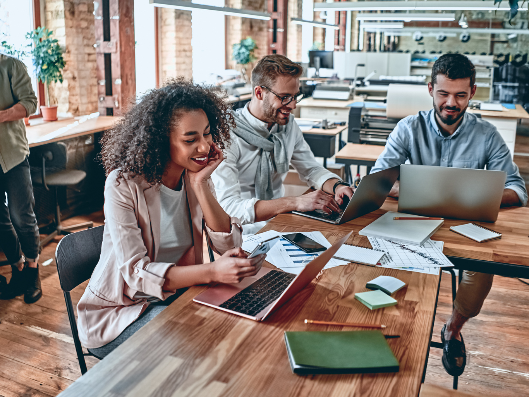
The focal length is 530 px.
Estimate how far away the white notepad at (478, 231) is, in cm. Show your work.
Endpoints: (449, 227), (501, 235)
Actual size ≈ 19.5 cm
Size in the image = √((501 - 449)² + (235 - 227)²) = 53 px
Distance from the camera = focal length × actual size / size in the image = 530 × 19.5 / 53 = 195.0 cm
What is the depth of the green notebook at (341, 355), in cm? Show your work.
Endpoints: (287, 353), (392, 352)
Actual size ≈ 23.3 cm
Size in the image = √((392 - 287)² + (353 - 352)²) = 105 px
Distance from the camera = focal length × actual size / size in the image = 530 × 23.3 / 105 = 117.6 cm
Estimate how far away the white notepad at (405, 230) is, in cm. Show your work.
Endpoints: (358, 233), (443, 220)
Actual size ≈ 32.3 cm
Size in the image = √((443 - 358)² + (233 - 220)²) = 86 px
Distance from the camera = focal length × actual size / size in the image = 530 × 32.3 / 86 = 199.1 cm
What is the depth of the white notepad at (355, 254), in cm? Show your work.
Endpoints: (337, 250), (379, 259)
Actual size ≈ 14.7 cm
Size in the image = √((379 - 337)² + (259 - 250)²) = 43 px
Distance from the camera = focal length × actual size / size in the image = 530 × 14.7 / 43 = 181.2 cm
